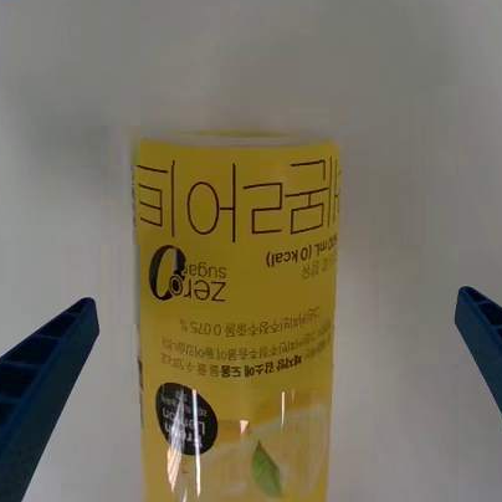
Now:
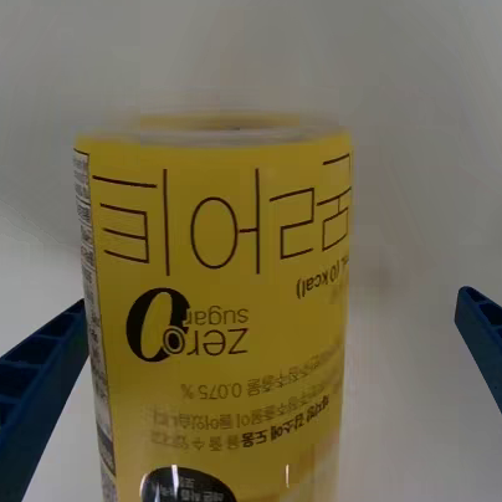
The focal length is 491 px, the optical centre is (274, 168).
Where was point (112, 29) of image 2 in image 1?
[196, 57]
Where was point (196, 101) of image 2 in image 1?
[259, 119]
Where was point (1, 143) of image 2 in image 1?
[94, 143]
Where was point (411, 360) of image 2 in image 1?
[419, 346]
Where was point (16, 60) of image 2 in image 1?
[115, 77]
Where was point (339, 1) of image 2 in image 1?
[379, 49]
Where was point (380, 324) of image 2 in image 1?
[395, 313]
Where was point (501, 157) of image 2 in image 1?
[500, 180]
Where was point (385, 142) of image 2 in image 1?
[408, 162]
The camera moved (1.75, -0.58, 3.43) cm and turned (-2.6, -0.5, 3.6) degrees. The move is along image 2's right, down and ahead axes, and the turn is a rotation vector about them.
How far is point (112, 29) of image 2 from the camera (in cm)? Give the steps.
In image 1: (196, 57)
Lens distortion: small
Corrected for the turn = (196, 57) rotated by (2.6, 0.5, -3.6) degrees = (192, 39)
Disparity in x = 192 - 112 = 80 px
Pixels from centre = 192 - 274 = -82 px
Depth = (focal length * move right - pixels from centre * move ahead) / disparity = (491 * 1.75 - (-82) * 3.43) / 80 = (859.25 - (-281.26)) / 80 = 1140.51 / 80 = 14.3 cm
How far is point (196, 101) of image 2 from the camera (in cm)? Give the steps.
In image 1: (259, 119)
Lens distortion: small
Corrected for the turn = (259, 119) rotated by (2.6, 0.5, -3.6) degrees = (259, 97)
Disparity in x = 259 - 196 = 63 px
Pixels from centre = 259 - 274 = -15 px
Depth = (focal length * move right - pixels from centre * move ahead) / disparity = (491 * 1.75 - (-15) * 3.43) / 63 = (859.25 - (-51.45)) / 63 = 910.7 / 63 = 14.5 cm
